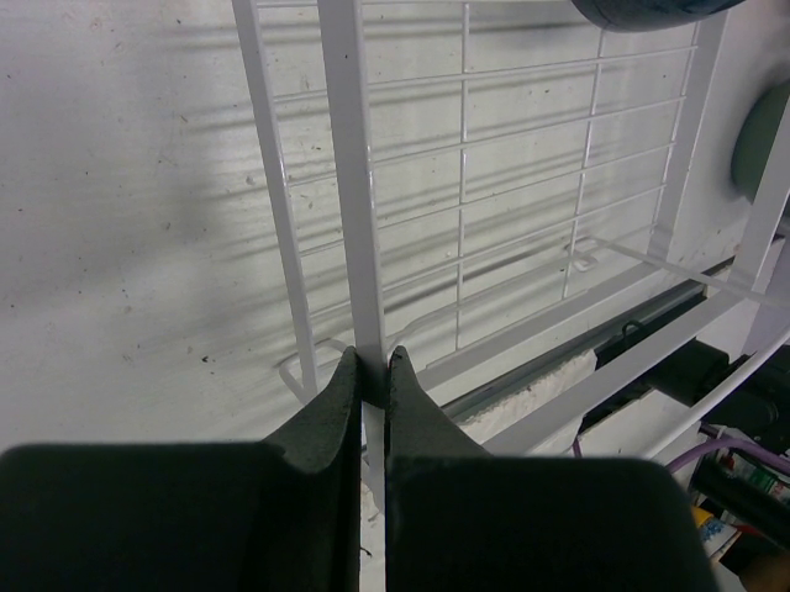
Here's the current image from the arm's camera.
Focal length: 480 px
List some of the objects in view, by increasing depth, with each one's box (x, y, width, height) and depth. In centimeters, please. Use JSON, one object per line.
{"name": "black plastic part", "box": [704, 388, 75, 46], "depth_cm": 38.5}
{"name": "green round object", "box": [731, 80, 59, 121], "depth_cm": 43.2}

